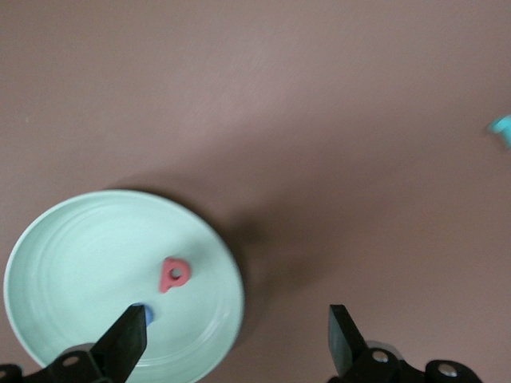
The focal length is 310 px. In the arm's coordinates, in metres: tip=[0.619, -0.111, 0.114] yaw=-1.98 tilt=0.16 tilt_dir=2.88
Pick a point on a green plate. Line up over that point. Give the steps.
Green plate: pixel (85, 261)
Where the gripper would land: (243, 232)
Error right in the image ≈ -0.140 m
Error up in the image ≈ -0.021 m
Image right, in the arm's axes = (cos(yaw), sin(yaw)) = (cos(-1.98), sin(-1.98)) = (-0.398, -0.917)
Image up, in the arm's axes = (-sin(yaw), cos(yaw)) = (0.917, -0.398)
Move = error right × image right + error up × image up = -0.140 × (-0.398, -0.917) + (-0.021) × (0.917, -0.398) = (0.036, 0.137) m
New position = tip + move = (0.619, -0.111) + (0.036, 0.137) = (0.655, 0.026) m
Length of the move = √(0.036² + 0.137²) = 0.142 m
Lined up already (within 0.02 m)? 0.142 ≥ 0.02, so no
